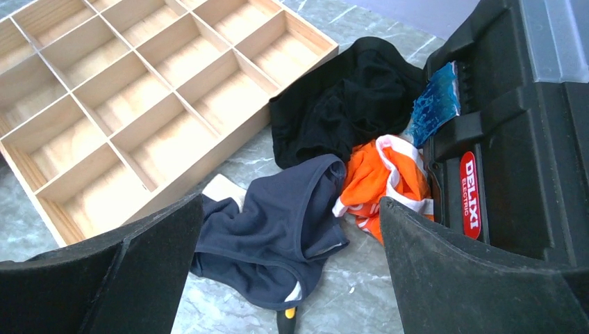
The distance from the camera to the surface at [375, 24] is 0.522 meters.
From the viewpoint of this photo, the black toolbox at [521, 125] is 0.219 meters away.
The surface at [260, 112] sits 0.416 meters from the camera.
Looking through the camera, the surface at [188, 26] is about 0.504 meters away.
A string stretched from the black toolbox at [521, 125] to the surface at [545, 318] would measure 0.212 meters.
